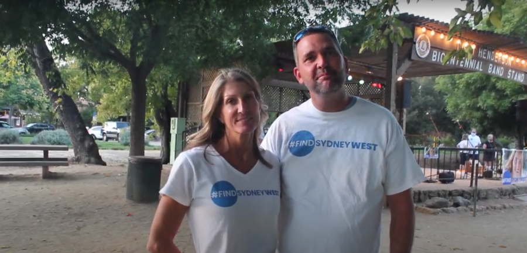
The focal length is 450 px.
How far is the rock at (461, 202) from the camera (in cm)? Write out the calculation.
Opposite edges: (452, 201), (470, 201)
Real size ≈ 36.2 cm
Apparent size = 470 - 452 = 18 px
Distance from the camera = focal length * real size / apparent size = 450 * 36.2 / 18 = 905.0 cm
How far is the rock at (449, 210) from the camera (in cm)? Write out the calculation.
Opposite edges: (441, 210), (456, 208)
Real size ≈ 29.2 cm
Apparent size = sqrt((456 - 441)^2 + (210 - 208)^2) = 15 px
Distance from the camera = focal length * real size / apparent size = 450 * 29.2 / 15 = 876.0 cm
